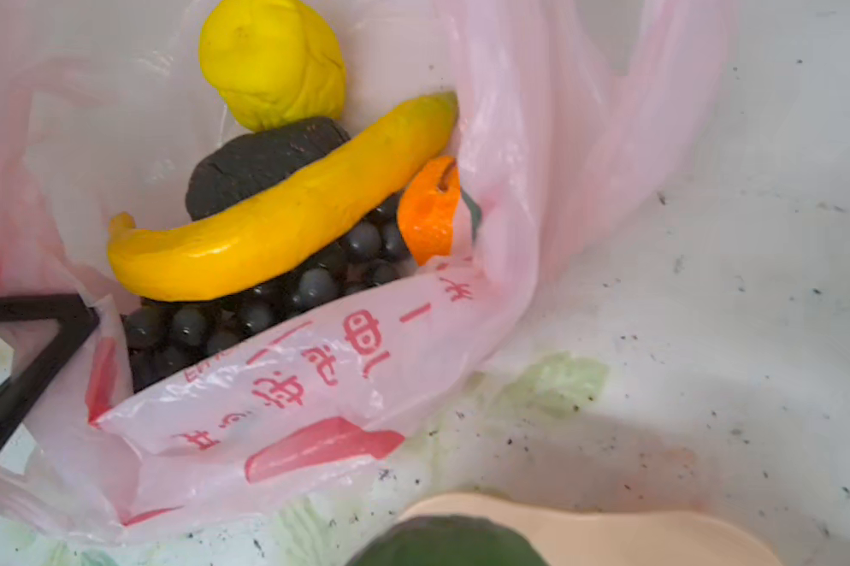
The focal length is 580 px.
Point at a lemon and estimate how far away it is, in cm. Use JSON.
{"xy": [269, 50], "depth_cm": 26.6}
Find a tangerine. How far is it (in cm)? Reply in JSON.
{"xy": [426, 206], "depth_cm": 25.5}
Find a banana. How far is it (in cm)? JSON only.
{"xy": [282, 206], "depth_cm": 24.7}
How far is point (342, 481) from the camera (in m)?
0.284
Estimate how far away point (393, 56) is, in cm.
32.0
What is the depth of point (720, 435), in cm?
24.2
